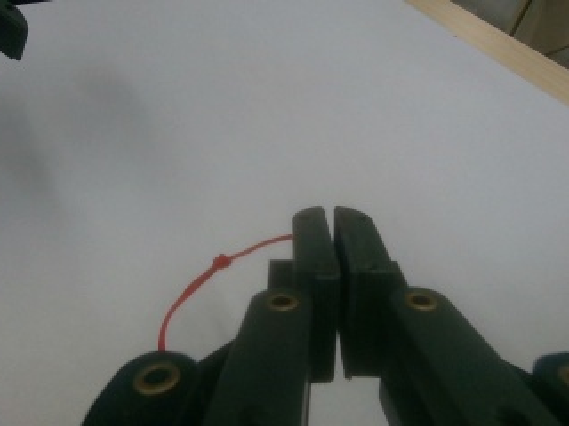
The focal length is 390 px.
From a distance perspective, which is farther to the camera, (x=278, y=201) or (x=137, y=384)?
(x=278, y=201)

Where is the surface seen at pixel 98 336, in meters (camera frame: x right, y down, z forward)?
(-0.081, 0.054, 0.169)

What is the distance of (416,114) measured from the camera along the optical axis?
0.913 ft

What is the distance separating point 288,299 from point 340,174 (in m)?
0.173

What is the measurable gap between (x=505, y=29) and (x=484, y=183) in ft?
5.215

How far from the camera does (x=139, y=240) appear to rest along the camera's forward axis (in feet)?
0.655

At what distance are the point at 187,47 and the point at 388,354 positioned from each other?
12.08 inches

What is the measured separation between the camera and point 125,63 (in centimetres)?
29.5

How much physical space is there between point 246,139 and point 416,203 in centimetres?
11.4

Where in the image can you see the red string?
[210,270]

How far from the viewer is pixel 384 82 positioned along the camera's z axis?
30.0cm

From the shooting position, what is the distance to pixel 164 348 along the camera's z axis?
16.8 centimetres

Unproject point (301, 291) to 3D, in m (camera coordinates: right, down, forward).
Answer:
(0.003, 0.015, 0.076)

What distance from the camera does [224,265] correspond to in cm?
19.4

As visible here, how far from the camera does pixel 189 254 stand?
196 mm

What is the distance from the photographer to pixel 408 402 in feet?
0.209

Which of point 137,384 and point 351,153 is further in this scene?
point 351,153

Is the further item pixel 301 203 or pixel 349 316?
pixel 301 203
